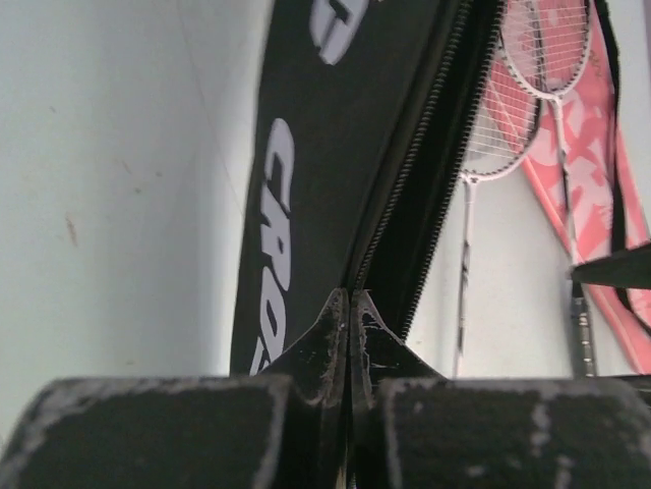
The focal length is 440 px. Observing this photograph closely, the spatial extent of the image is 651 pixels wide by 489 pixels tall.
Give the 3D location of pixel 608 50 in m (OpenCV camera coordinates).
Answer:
(0.357, -0.244, 0.523)

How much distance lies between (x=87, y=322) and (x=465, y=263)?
1.115ft

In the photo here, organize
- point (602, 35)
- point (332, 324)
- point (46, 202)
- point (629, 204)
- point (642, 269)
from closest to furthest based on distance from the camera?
point (332, 324) → point (642, 269) → point (46, 202) → point (602, 35) → point (629, 204)

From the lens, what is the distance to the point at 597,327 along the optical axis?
0.55 meters

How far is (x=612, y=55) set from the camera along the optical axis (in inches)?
20.72

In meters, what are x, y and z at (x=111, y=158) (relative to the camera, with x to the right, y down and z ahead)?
(-0.147, -0.059, 0.310)

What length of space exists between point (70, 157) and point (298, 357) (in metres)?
0.28

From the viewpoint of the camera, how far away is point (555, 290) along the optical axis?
510 mm

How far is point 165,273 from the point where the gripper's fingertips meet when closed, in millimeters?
218

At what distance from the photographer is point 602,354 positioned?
55.5 cm

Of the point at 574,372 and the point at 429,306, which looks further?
the point at 574,372

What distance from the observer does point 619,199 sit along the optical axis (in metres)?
0.54

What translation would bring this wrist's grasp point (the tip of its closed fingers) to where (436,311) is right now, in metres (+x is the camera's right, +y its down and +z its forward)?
(0.104, 0.049, 0.286)

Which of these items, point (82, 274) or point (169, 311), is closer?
point (82, 274)

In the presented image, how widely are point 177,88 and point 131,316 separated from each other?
0.17 m

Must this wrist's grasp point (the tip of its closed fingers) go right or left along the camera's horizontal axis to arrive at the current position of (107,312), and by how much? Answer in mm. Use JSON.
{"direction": "left", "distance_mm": 160}

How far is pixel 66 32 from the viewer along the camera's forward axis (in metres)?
0.30

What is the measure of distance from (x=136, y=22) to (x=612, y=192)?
1.829 feet

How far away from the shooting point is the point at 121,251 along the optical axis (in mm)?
315

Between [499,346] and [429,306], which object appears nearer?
[429,306]

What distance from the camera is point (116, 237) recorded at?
1.029 ft

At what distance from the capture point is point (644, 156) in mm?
578

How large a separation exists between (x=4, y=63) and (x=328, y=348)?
0.31m

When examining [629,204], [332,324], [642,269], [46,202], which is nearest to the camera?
[332,324]

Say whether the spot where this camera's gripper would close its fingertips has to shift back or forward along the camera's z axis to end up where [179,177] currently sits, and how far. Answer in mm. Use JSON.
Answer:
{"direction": "forward", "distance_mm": 180}

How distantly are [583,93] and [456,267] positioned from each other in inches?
10.95

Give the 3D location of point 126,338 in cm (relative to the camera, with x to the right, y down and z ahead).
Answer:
(-14.0, 6.7, 31.9)
